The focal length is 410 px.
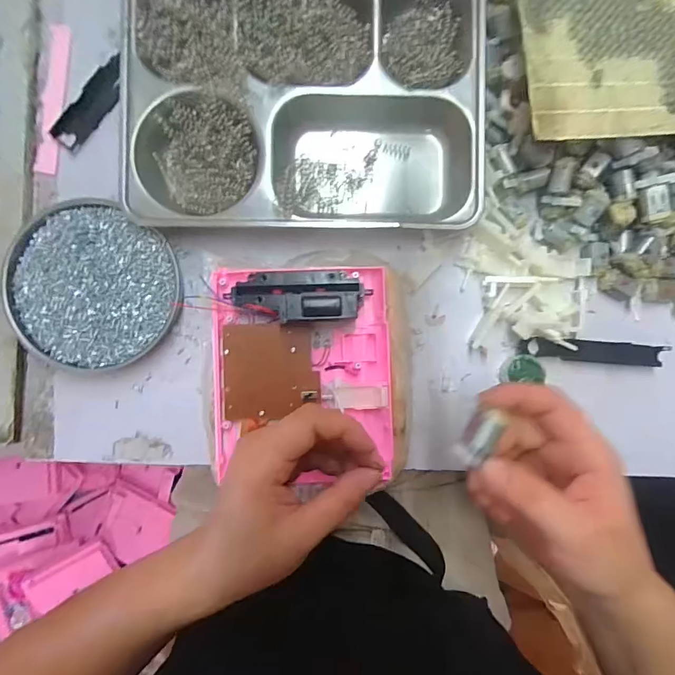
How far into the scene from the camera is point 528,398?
23.6 cm

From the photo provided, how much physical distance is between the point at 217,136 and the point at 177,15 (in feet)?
0.295

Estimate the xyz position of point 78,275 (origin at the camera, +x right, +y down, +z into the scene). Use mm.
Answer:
(-204, -49, 327)

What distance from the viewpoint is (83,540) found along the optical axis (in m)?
0.809

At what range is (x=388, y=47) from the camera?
0.339 metres

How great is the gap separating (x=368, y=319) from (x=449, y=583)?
0.890 feet

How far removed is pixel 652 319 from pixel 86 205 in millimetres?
485

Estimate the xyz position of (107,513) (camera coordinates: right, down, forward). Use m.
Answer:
(-0.444, 0.340, 0.799)

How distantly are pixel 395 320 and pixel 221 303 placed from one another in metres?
0.134

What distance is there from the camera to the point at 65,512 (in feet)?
2.675

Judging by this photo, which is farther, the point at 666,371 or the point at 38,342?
the point at 666,371

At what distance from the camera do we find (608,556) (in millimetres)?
212

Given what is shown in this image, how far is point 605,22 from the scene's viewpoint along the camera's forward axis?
298 millimetres

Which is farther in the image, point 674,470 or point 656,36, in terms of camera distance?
point 674,470

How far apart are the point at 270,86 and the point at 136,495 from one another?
79.0cm

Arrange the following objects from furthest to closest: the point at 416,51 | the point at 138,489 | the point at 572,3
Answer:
the point at 138,489 → the point at 416,51 → the point at 572,3

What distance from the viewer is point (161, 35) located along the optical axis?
315mm

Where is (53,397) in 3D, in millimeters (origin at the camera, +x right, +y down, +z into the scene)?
(-239, 51, 348)

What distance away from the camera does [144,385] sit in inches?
13.81

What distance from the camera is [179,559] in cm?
24.5

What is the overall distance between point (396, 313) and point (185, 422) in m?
0.201

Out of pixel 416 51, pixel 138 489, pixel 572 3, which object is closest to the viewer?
pixel 572 3
